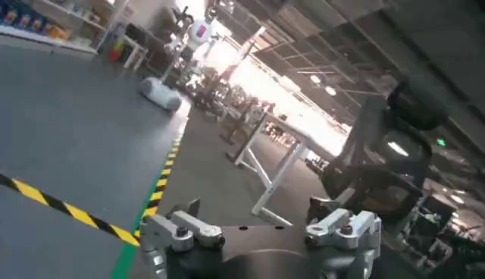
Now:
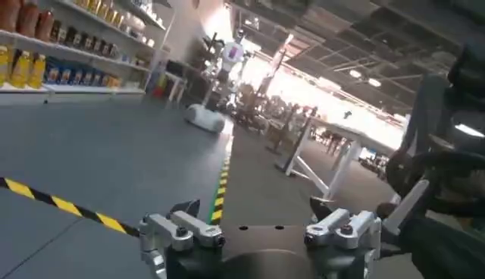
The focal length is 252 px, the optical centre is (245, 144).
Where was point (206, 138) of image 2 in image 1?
[159, 115]
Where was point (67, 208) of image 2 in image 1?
out of view
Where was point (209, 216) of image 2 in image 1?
[148, 197]
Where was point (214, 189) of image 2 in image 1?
[159, 170]
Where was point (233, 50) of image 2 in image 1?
[202, 29]
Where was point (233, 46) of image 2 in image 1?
[203, 25]
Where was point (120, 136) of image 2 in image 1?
[59, 96]
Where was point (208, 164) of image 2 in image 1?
[156, 143]
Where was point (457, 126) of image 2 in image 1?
[389, 144]
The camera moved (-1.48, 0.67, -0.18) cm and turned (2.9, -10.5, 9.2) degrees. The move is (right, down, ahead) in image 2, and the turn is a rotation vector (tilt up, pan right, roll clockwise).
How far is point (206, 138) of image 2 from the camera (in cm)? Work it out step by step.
In image 1: (159, 115)
Lens distortion: small
Corrected for the turn = (159, 115) rotated by (-2.9, 10.5, -9.2) degrees = (206, 139)
Disparity in y = 139 − 138 = 1 px, too small to triangulate
Estimated depth ≈ 334.1 cm
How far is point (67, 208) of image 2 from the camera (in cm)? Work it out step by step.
In image 1: out of view, so can't triangulate
Estimated depth ≈ 96.3 cm
